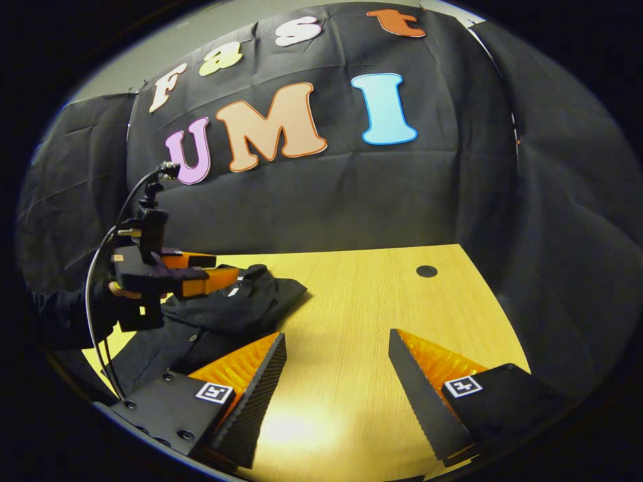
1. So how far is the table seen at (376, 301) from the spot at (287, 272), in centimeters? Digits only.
27.9
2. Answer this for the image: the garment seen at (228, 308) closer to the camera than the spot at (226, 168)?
yep
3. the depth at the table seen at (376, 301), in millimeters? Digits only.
432
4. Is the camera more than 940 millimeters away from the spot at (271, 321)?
nope
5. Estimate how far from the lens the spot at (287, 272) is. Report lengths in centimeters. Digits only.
61.2
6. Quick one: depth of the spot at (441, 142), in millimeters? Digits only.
545
